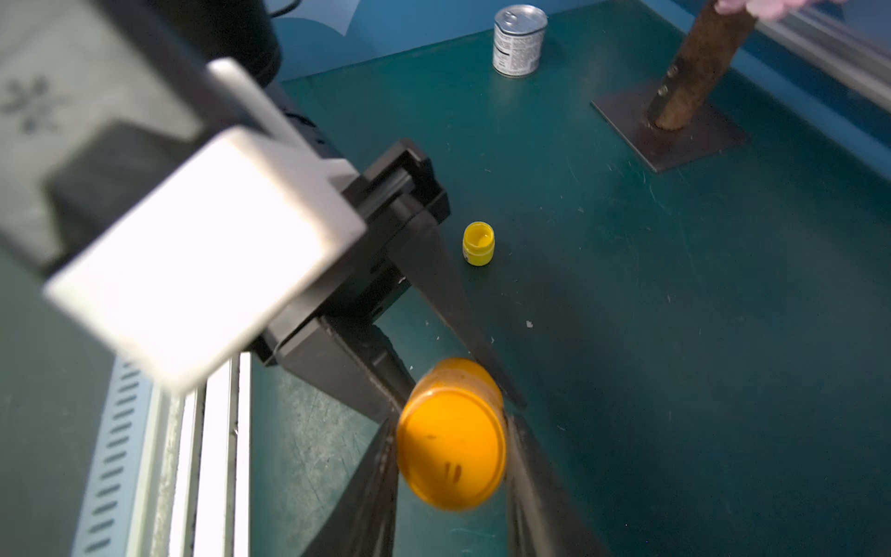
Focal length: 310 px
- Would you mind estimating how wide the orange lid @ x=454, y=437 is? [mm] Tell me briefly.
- I'd say 29 mm.
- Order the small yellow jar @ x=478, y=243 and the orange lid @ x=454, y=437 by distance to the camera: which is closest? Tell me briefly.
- the orange lid
